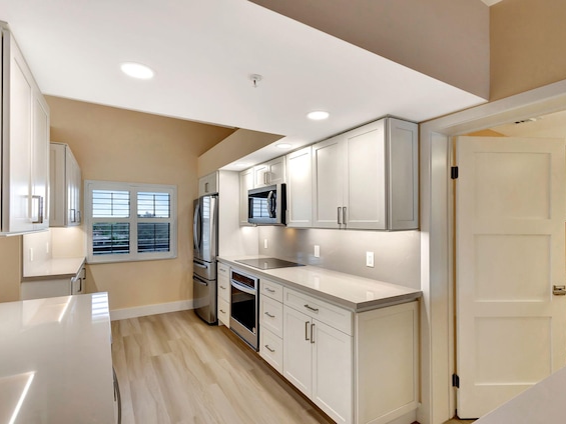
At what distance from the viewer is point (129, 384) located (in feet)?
8.90

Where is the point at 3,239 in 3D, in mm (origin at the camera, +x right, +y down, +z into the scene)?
(-2193, 216, 2408)

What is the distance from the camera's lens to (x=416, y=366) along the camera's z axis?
2.15 meters

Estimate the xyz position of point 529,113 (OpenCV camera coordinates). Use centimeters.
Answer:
(142, -57, 172)

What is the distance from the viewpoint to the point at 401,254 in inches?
92.1

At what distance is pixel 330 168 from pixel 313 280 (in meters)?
0.97

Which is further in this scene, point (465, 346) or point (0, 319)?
point (465, 346)

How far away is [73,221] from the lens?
3568mm

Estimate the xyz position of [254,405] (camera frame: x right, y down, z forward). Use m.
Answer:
(-0.22, 1.53, 2.38)

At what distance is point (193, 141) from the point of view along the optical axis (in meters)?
5.03

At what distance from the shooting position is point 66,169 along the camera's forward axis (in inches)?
121

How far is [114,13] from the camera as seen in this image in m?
1.01

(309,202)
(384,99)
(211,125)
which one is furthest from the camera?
(211,125)

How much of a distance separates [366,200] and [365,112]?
0.63 m

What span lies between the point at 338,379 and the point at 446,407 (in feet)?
2.82

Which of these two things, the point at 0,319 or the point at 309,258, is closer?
the point at 0,319

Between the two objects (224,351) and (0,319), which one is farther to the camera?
(224,351)

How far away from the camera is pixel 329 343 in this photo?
2114 mm

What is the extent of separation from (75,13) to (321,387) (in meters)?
2.46

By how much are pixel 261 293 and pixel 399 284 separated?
1.32m

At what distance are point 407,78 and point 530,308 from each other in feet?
6.16

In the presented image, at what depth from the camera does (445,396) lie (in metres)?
2.15

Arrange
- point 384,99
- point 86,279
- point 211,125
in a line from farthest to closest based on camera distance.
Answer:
point 211,125
point 86,279
point 384,99
